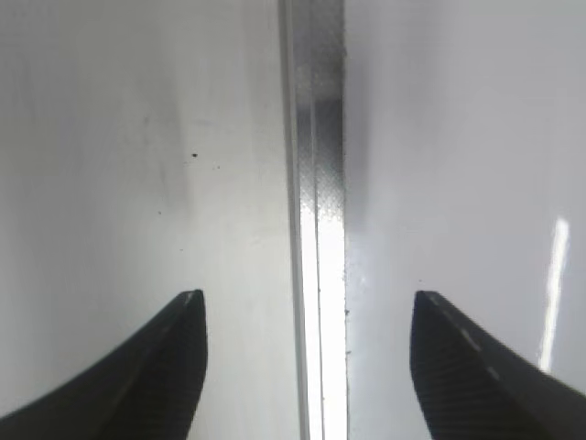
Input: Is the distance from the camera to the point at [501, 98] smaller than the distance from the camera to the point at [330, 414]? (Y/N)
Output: Y
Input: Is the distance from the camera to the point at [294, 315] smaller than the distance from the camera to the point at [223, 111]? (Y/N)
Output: N
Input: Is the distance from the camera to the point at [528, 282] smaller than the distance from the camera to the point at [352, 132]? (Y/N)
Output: N
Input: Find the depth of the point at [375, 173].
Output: 6in
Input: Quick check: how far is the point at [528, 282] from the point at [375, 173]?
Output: 3in
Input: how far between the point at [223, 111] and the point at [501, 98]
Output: 4in
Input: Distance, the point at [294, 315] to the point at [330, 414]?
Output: 2in
